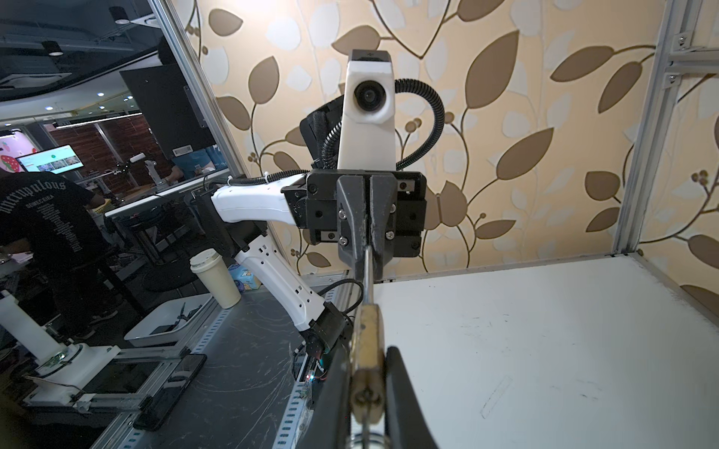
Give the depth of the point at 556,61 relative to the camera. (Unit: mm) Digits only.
546
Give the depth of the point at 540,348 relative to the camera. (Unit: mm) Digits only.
515
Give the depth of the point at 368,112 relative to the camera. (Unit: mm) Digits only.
179
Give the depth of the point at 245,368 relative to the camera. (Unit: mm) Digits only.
642
